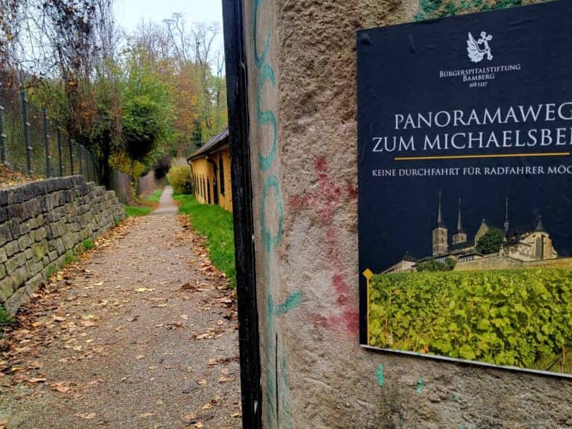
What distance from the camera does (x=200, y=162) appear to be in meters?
29.1

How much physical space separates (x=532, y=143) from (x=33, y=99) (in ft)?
49.4

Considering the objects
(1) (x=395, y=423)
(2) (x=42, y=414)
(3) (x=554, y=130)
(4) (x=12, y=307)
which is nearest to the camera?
(3) (x=554, y=130)

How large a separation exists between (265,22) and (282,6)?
0.26m

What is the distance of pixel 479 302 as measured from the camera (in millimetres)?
1348

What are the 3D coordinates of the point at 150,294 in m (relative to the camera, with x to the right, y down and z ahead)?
(-1.97, 1.17, 7.31)

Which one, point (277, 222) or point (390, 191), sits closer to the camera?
point (390, 191)

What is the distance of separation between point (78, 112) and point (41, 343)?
16.1 feet

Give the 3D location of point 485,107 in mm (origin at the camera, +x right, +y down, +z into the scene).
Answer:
(517, -277, 1288)

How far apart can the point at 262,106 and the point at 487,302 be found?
3.39ft

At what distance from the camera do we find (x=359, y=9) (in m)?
1.40

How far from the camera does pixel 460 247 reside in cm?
134

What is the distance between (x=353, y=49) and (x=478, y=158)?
463mm

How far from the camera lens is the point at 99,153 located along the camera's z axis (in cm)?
2106

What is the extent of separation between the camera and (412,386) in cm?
143

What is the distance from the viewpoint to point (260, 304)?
6.90 feet

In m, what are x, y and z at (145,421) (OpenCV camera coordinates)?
(-1.07, 1.58, 3.81)

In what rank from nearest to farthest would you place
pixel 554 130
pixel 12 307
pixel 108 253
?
pixel 554 130 < pixel 12 307 < pixel 108 253

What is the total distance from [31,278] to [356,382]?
22.9 ft

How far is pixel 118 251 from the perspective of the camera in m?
11.3

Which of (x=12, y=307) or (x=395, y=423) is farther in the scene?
(x=12, y=307)

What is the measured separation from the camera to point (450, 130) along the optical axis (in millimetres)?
1330
